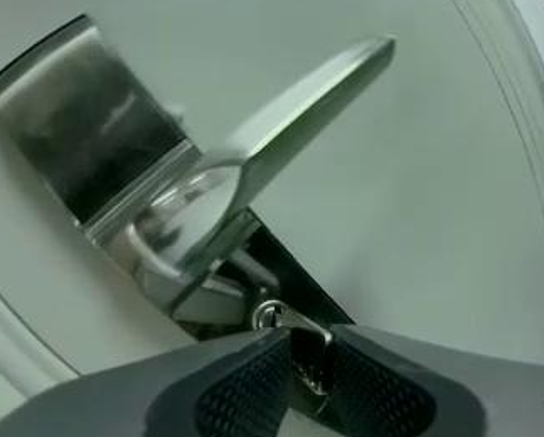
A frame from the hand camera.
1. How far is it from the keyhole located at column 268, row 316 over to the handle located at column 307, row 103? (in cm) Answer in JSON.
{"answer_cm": 10.7}
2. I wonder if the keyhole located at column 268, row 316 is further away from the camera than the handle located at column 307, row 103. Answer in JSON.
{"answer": true}
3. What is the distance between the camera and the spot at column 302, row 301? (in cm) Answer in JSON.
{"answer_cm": 14.0}
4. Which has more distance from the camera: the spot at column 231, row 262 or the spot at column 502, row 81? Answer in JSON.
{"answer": "spot at column 502, row 81"}
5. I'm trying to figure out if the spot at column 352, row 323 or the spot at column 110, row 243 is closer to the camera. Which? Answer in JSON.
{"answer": "spot at column 110, row 243"}
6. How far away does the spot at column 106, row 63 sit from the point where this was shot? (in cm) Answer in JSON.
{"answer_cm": 10.5}
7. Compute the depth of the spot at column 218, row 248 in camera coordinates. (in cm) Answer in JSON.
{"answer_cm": 11.5}
